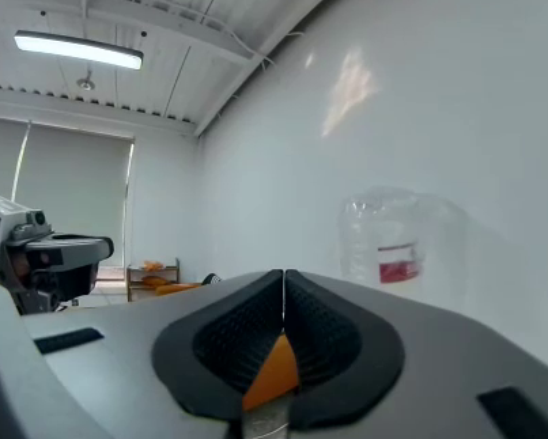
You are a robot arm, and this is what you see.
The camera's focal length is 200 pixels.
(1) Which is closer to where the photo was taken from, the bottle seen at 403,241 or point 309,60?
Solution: The closer one is the bottle seen at 403,241.
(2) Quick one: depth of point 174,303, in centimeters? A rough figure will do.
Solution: I'd say 8 centimeters.
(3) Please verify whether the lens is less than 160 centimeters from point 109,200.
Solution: no
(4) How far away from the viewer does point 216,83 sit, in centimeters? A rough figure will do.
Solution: Depth: 190 centimeters.
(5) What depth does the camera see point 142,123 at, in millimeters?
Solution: I'd say 2348 millimeters.
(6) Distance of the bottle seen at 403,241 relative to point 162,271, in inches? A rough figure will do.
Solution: Estimated: 108 inches.
